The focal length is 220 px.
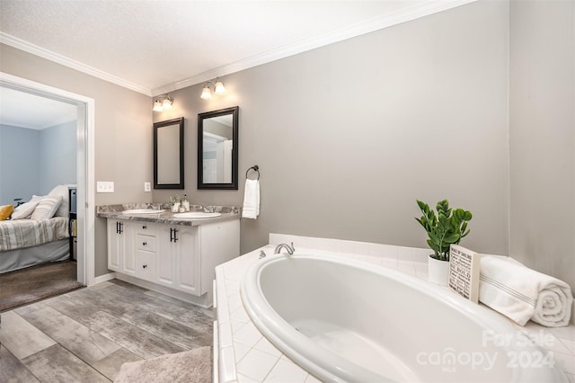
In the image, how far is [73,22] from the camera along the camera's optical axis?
1717 mm

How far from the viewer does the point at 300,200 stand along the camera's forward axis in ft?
6.52

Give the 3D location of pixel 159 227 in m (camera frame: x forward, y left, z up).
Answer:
(2.07, 1.20, -0.34)

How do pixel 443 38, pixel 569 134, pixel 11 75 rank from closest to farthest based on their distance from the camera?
pixel 569 134 < pixel 443 38 < pixel 11 75

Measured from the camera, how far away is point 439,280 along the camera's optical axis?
1.18 m

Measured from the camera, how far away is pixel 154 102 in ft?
9.36

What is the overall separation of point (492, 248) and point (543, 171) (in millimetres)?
600

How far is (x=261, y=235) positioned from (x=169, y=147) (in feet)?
5.50

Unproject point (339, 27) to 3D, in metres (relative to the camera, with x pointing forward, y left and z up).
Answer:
(1.77, -0.41, 1.31)

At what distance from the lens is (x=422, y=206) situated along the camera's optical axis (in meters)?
1.29

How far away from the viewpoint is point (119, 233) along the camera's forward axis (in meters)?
2.39

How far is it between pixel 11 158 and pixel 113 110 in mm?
3980

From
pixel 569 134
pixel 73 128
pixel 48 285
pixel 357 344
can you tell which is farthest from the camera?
pixel 73 128

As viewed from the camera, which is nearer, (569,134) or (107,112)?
(569,134)

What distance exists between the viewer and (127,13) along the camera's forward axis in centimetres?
162

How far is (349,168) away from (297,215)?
61 centimetres

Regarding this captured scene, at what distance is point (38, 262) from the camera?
301cm

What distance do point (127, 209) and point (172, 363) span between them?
206 centimetres

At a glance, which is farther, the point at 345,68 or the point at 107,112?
the point at 107,112

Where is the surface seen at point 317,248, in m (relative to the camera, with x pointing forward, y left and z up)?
(1.90, -0.26, -0.49)

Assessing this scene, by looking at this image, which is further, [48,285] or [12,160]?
[12,160]

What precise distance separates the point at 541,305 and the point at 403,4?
1.87 meters

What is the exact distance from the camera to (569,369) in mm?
638
